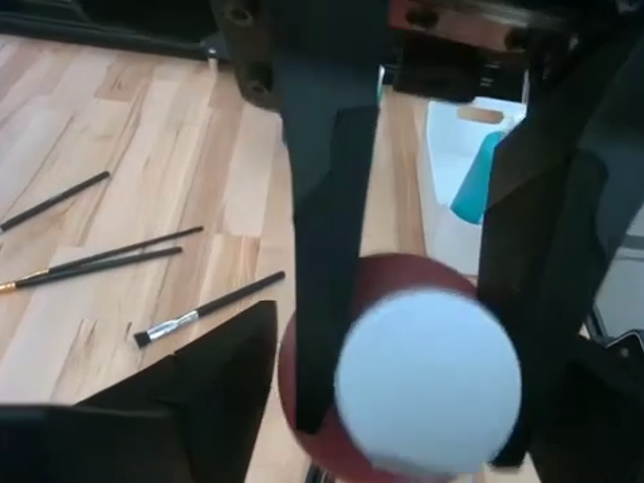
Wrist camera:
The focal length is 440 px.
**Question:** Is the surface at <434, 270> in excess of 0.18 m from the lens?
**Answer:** No

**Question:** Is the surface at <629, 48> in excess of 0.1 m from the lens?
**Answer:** No

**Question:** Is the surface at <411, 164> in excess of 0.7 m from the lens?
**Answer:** No

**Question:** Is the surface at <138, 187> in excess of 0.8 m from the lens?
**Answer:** No

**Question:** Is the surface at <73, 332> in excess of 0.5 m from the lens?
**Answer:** No

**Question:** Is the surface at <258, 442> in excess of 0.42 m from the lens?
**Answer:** No

